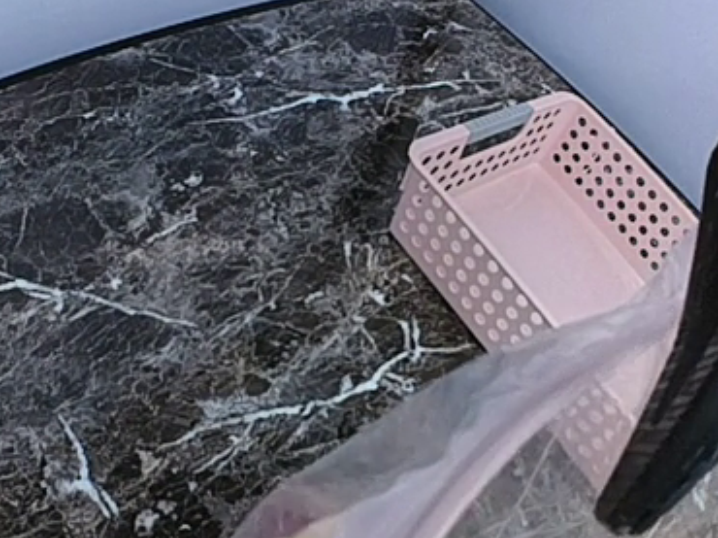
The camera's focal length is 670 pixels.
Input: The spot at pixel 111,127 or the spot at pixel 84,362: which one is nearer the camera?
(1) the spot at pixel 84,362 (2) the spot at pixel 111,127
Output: 1
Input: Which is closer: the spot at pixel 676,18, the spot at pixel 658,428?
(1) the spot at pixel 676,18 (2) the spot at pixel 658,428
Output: 2
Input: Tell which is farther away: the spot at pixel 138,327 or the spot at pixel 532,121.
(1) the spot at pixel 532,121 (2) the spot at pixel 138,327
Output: 1
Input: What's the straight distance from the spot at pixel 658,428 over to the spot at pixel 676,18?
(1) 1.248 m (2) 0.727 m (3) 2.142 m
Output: 2
